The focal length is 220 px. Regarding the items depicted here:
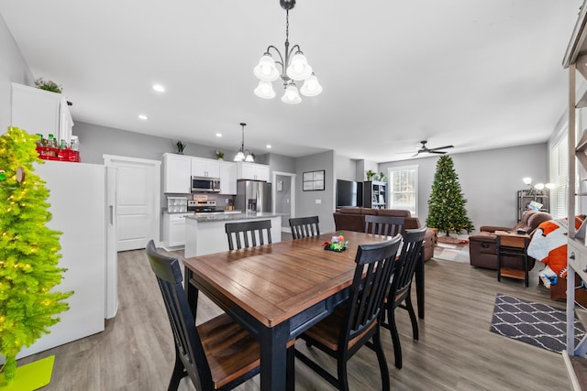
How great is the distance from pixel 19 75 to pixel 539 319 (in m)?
5.65

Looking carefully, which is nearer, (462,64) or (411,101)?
(462,64)

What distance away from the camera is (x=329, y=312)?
3.69 ft

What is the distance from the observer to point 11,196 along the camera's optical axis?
1268mm

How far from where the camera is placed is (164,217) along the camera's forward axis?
4.96 meters

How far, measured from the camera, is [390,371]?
5.12 ft

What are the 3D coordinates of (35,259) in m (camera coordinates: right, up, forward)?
(-1.53, -0.38, 1.31)

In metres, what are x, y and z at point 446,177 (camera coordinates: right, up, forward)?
(4.29, 0.52, 6.21)

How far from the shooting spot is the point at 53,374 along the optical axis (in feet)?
4.98

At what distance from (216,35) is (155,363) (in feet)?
8.78

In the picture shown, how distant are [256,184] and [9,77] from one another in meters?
4.35

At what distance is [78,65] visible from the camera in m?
2.39

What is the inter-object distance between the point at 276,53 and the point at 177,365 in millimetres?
2582

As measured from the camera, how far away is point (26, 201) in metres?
1.29

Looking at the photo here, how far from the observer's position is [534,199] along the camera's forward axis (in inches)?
206

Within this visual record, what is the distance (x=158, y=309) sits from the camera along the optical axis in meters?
2.37

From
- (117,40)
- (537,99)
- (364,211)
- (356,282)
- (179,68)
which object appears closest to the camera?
(356,282)

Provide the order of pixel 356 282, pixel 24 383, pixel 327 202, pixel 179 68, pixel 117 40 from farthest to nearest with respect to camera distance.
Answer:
pixel 327 202
pixel 179 68
pixel 117 40
pixel 24 383
pixel 356 282

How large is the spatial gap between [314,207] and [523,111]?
4913 mm

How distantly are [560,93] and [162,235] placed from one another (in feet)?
23.9

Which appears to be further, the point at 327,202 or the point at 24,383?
the point at 327,202

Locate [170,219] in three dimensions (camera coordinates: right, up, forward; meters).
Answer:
(-2.69, -0.52, 4.81)

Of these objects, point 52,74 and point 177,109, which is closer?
point 52,74
